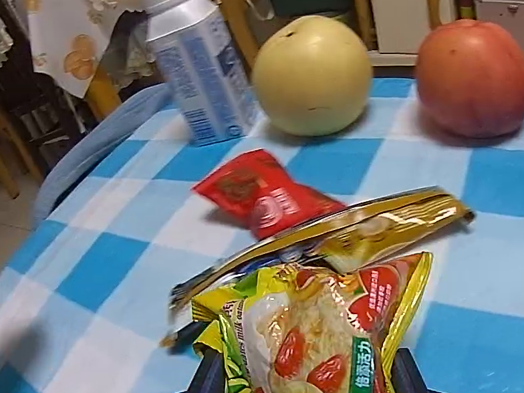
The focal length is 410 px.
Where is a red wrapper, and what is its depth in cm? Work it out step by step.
Location: (267, 202)
Opposite edges: (248, 228), (287, 171)
Size in the image = sqrt((287 - 248)^2 + (228 - 171)^2) = 69 px
Physical size ≈ 3.5 cm
Depth = focal length * physical size / size in the image = 410 * 3.5 / 69 = 20.8 cm
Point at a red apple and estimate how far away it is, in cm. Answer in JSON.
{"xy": [474, 78], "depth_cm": 19.3}
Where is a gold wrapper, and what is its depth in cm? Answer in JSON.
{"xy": [377, 225], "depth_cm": 17.7}
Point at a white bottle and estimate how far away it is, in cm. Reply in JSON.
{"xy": [196, 61], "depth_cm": 25.3}
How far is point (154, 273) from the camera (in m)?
0.219
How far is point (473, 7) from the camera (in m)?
0.972
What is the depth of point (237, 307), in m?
0.113
